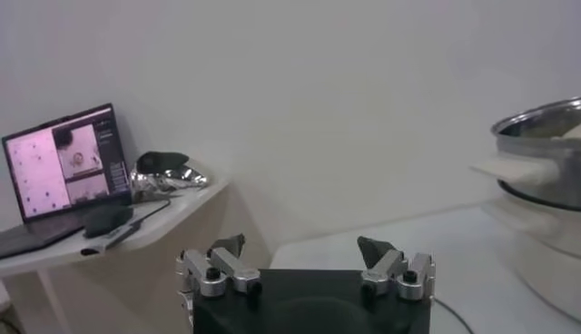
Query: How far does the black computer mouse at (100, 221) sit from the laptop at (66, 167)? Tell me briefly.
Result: Close to 40.3 cm.
